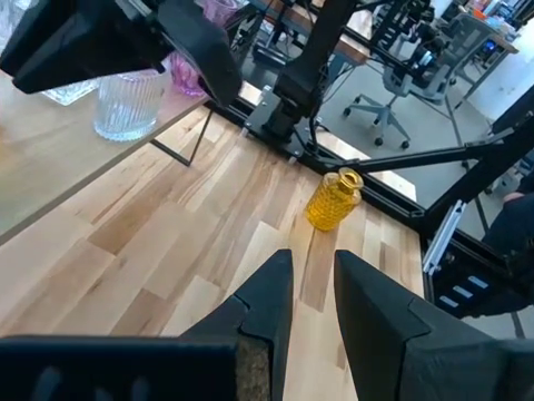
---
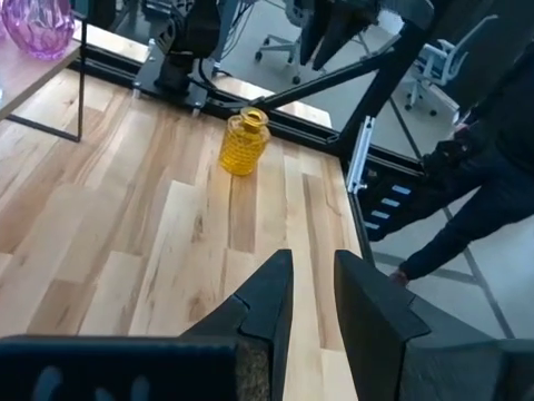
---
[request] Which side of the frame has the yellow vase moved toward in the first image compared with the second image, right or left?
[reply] right
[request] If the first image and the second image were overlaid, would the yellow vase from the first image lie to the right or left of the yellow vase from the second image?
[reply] right
